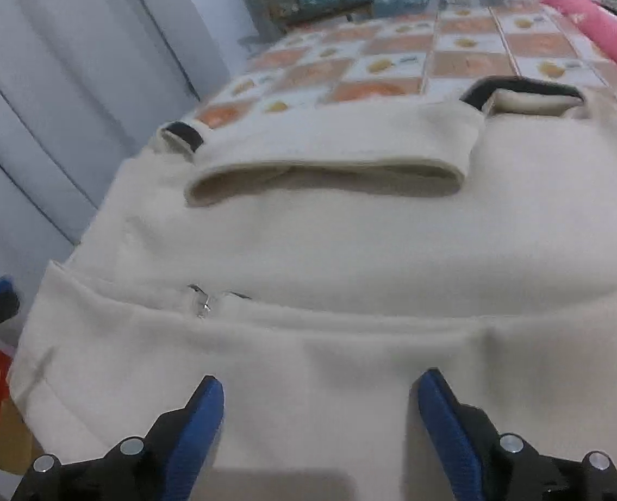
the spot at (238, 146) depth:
23 centimeters
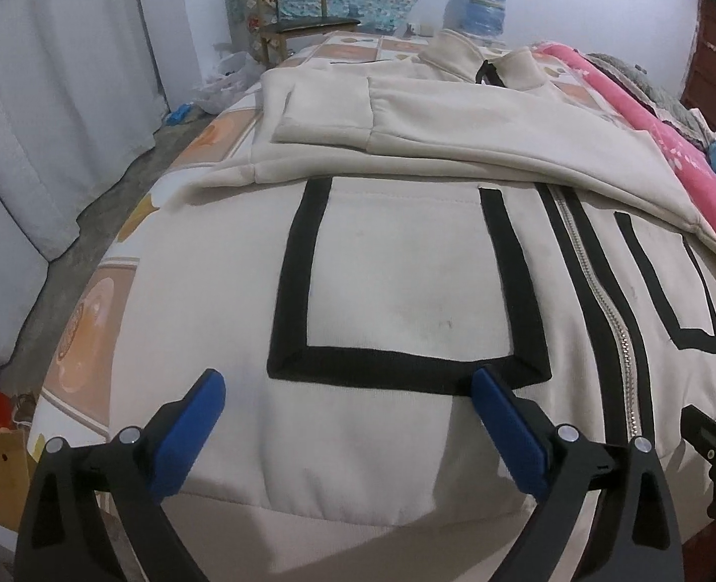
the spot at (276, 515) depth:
9 centimeters
